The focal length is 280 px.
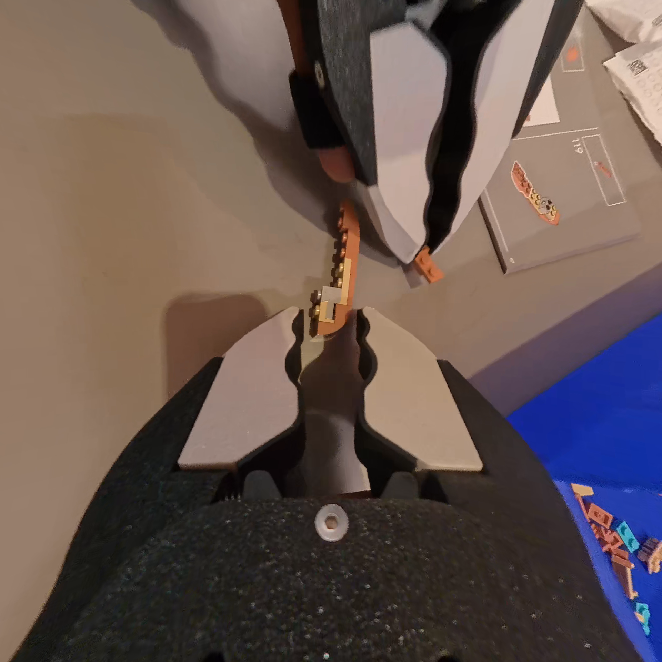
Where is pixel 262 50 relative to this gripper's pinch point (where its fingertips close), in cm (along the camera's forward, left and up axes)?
(1.9, 4.0, 15.6)

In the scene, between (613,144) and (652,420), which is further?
(613,144)

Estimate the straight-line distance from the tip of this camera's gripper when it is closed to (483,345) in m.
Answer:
0.097

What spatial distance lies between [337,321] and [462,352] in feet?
0.269

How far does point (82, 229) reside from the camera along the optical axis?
0.132 meters

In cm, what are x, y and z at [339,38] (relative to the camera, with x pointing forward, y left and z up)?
(7.3, -0.2, 7.7)

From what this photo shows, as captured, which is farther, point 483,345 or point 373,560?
point 483,345

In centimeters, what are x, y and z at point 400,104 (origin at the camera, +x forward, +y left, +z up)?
(8.9, -2.2, 7.3)

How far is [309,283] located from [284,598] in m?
0.128

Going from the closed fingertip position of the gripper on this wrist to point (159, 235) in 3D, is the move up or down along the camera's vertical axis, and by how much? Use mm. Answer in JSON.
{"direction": "up", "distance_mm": 38}

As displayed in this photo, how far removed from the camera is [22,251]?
126 millimetres

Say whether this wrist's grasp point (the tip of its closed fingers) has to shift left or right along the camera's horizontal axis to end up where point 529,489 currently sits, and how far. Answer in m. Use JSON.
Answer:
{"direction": "right", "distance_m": 0.043}

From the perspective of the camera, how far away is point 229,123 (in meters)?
0.154

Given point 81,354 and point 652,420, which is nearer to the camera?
point 652,420

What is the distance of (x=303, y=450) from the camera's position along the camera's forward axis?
78 millimetres

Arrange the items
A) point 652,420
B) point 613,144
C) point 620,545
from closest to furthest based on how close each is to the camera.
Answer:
point 652,420
point 620,545
point 613,144

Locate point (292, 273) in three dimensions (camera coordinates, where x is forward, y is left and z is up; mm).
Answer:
(150, 21, 31)

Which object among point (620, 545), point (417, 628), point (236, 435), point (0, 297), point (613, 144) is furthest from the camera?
point (613, 144)

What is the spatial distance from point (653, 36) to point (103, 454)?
44.5 centimetres

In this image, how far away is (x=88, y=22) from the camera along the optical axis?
0.476 feet

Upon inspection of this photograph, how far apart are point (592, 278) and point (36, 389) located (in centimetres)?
32.1

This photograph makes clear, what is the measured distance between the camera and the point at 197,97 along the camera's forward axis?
0.152m

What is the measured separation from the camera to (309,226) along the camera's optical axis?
0.511 feet

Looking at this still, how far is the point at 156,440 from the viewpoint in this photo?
0.220 ft

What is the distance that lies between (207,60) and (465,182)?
0.159 meters

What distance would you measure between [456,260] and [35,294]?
0.218 m

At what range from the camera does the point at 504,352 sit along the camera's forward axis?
170mm
